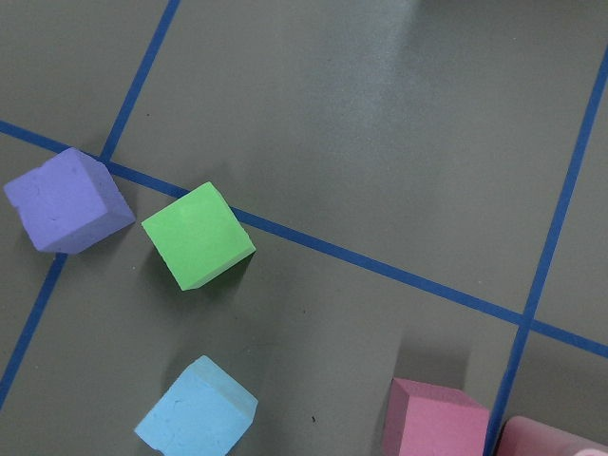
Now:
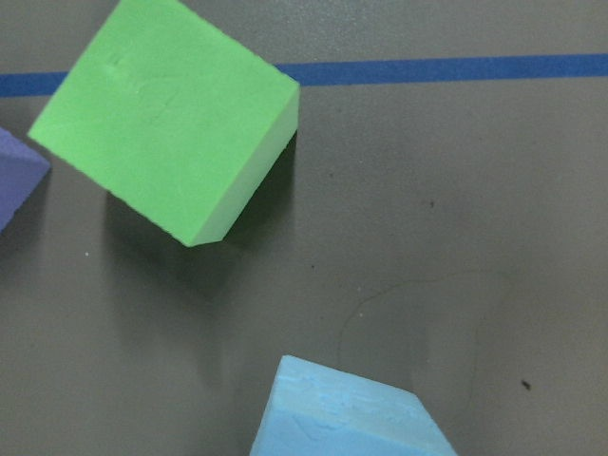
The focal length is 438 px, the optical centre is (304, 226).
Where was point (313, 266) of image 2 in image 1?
[236, 317]
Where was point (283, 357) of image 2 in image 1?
[203, 355]
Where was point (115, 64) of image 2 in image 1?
[185, 210]
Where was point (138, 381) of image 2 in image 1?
[130, 339]
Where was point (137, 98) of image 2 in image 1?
[188, 226]
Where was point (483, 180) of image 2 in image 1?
[332, 310]
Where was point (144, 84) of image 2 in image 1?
[193, 222]
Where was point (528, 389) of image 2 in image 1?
[314, 421]
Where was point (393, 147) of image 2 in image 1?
[297, 277]
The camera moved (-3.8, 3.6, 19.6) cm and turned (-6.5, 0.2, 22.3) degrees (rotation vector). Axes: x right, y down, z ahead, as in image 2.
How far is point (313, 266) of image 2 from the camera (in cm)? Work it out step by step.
Match in image 1: (236, 317)
Lens distortion: small
With the camera's turn undone = (236, 317) rotated by (6.5, -0.2, -22.3) degrees = (265, 286)
Shift in x = 265 - 313 = -48 px
Pixels from centre = 265 - 304 = -39 px
Depth = (focal length · move right - pixels from centre · move ahead) / shift = (438 · (-3.8) - (-39) · 19.6) / (-48) = (-1664.4 - (-764.4)) / (-48) = -900 / (-48) = 18.8 cm
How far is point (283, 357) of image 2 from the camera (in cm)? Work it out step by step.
Match in image 1: (203, 355)
Lens distortion: small
With the camera's turn undone = (203, 355) rotated by (6.5, -0.2, -22.3) degrees = (250, 332)
Shift in x = 250 - 283 = -33 px
Pixels from centre = 250 - 304 = -54 px
Depth = (focal length · move right - pixels from centre · move ahead) / shift = (438 · (-3.8) - (-54) · 19.6) / (-33) = (-1664.4 - (-1058.4)) / (-33) = -606 / (-33) = 18.4 cm
